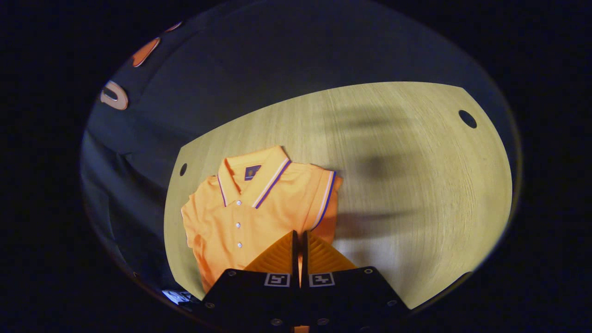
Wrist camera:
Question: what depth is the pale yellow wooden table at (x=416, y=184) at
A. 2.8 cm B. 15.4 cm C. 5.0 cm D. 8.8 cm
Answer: B.

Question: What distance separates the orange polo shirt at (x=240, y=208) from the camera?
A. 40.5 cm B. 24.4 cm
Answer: B.

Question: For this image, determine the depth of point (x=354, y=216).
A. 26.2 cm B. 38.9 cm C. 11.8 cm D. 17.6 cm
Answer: D.

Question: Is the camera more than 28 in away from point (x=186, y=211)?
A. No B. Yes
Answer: A.

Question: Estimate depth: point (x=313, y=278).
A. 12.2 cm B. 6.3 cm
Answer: B.

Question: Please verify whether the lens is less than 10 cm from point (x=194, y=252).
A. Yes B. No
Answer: B.

